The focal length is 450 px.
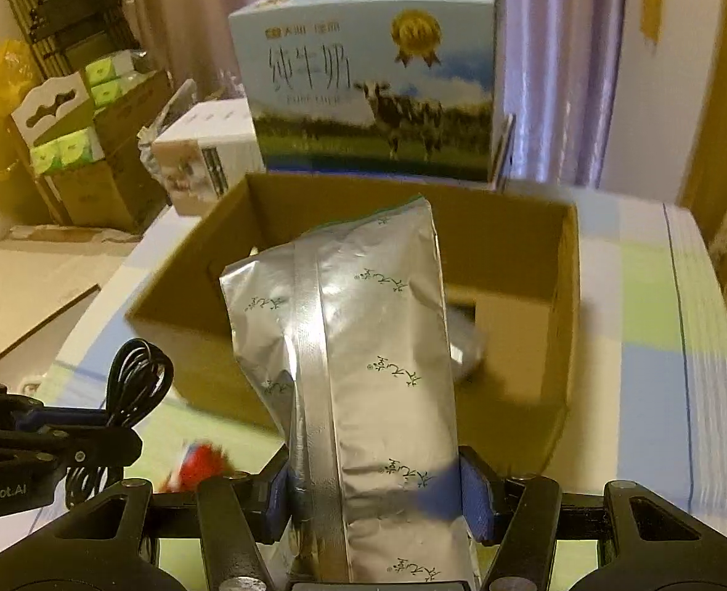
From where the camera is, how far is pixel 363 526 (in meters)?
0.109

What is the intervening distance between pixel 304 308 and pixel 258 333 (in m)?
0.016

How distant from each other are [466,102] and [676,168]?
424mm

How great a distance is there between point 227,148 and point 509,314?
399 mm

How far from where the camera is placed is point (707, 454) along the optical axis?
31.6 centimetres

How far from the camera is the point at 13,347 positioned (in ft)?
2.540

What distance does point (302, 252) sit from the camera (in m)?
0.143

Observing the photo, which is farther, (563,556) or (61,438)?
(563,556)

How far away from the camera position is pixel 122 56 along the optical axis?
1209 mm

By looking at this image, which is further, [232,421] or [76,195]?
[76,195]

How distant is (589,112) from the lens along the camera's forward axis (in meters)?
1.246

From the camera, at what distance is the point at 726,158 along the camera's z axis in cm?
48.1

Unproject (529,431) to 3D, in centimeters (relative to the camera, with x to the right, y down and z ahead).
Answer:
(10.3, 8.3, 26.4)

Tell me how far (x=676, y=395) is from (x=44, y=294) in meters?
1.377

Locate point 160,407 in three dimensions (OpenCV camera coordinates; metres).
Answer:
(-0.209, 0.110, 0.432)

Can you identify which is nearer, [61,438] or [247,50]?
[61,438]

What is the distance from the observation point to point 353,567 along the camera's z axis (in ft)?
0.348

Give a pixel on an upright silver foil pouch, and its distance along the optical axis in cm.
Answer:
(371,363), 12.3 cm
